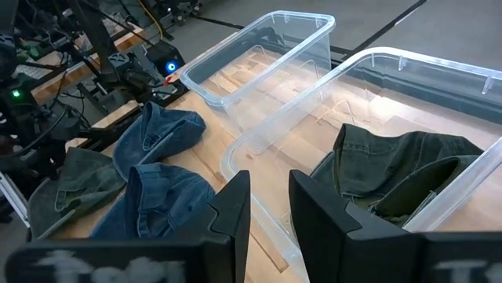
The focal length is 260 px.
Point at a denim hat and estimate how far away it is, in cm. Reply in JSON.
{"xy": [166, 130], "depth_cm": 57.6}
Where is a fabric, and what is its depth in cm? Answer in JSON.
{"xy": [168, 191], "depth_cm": 45.9}
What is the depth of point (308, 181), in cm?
9.1
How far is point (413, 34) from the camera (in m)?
2.06
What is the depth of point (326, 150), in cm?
43.5
